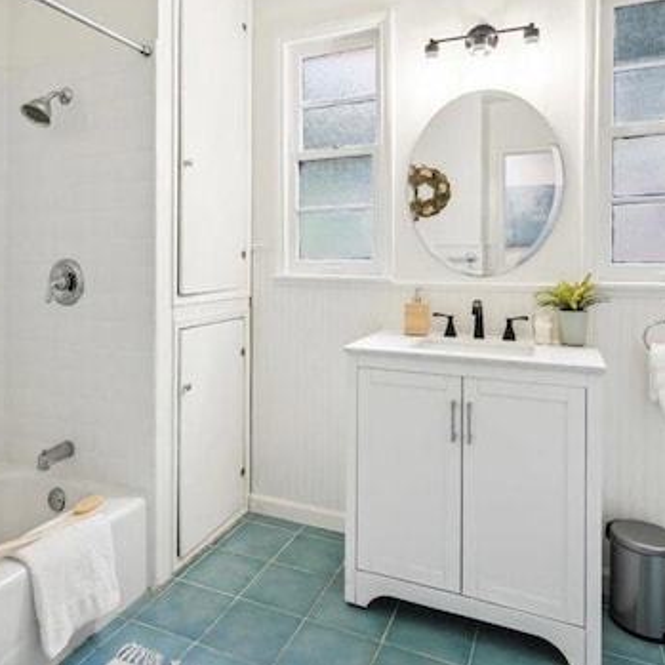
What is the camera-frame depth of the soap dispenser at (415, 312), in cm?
226.4
